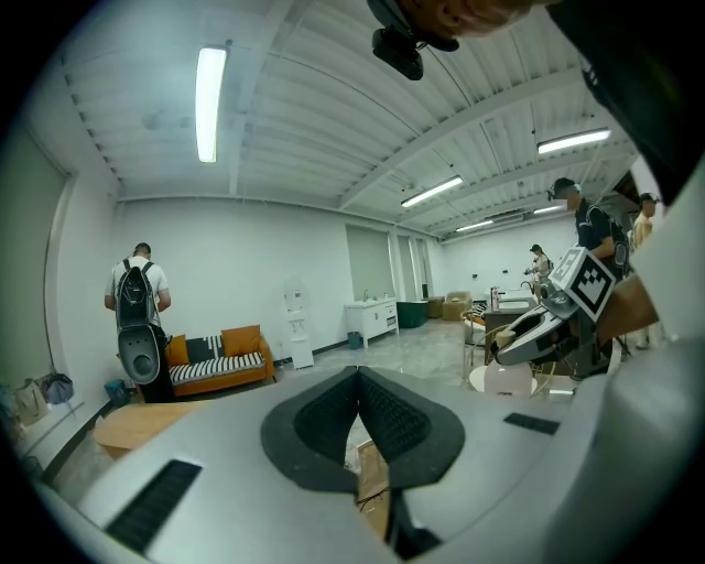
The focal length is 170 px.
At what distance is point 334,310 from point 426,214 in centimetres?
345.1

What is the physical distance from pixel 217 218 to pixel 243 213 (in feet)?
1.377

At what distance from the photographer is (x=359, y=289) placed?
3.545 metres

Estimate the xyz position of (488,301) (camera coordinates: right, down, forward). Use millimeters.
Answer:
(4392, 578, 4683)

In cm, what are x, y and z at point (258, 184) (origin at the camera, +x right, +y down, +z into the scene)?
(-153.9, -157.4, 220.1)

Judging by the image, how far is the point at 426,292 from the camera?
5.096m

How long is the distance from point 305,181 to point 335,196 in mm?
749

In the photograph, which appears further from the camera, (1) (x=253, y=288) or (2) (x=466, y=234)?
(2) (x=466, y=234)

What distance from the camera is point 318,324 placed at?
286.9cm

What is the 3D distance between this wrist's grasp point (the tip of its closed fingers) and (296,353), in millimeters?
2487

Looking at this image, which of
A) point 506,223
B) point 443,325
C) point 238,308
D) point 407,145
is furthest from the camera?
point 506,223

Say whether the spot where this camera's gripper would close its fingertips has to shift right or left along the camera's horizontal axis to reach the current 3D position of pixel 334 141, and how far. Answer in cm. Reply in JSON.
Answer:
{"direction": "left", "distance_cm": 26.9}

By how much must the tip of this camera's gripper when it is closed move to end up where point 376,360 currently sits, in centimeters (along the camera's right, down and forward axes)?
(29.2, 107.8, 221.0)

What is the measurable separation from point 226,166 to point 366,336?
3.410 meters

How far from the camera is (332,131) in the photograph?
1511 mm

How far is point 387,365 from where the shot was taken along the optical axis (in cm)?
213.5

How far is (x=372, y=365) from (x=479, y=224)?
200.20 inches

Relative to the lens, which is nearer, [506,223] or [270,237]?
[270,237]

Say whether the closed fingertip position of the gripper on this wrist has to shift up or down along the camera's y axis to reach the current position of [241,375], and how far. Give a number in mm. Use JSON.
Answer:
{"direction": "down", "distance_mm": 979}

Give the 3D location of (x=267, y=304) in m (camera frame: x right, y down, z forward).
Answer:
(-1.361, 0.320, 2.387)

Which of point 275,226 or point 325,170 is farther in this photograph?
point 275,226

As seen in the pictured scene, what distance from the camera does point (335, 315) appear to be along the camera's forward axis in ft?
10.149

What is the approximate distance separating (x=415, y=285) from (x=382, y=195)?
2.812 m

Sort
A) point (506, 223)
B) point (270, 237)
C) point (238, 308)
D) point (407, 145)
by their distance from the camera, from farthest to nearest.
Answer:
point (506, 223)
point (270, 237)
point (238, 308)
point (407, 145)

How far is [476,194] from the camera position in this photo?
9.127 ft

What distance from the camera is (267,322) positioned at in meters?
2.356

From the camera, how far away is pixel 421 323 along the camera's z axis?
3793 mm
